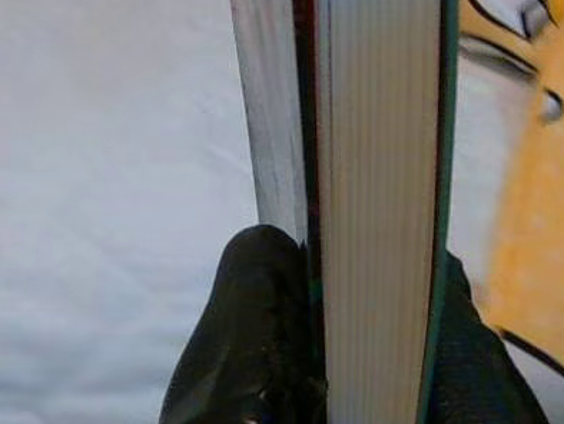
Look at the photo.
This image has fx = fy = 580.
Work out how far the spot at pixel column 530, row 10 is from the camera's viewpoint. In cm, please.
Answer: 46.6 cm
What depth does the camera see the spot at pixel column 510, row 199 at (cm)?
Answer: 36.7 cm
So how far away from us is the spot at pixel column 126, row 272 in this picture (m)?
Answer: 0.333 m
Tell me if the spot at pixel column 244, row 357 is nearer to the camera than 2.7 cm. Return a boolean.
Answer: false
